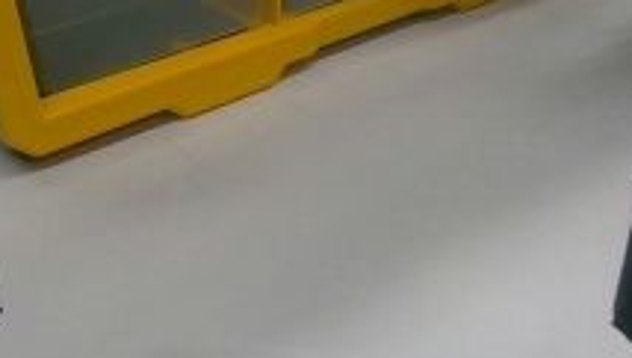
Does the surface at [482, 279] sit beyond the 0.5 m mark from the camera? nope
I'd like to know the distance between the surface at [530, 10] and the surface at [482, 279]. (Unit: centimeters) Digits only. 23.5
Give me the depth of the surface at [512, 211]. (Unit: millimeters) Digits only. 233
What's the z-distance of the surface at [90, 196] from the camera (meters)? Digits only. 0.230
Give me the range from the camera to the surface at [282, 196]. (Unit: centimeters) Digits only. 23.5
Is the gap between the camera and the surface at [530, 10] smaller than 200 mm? nope
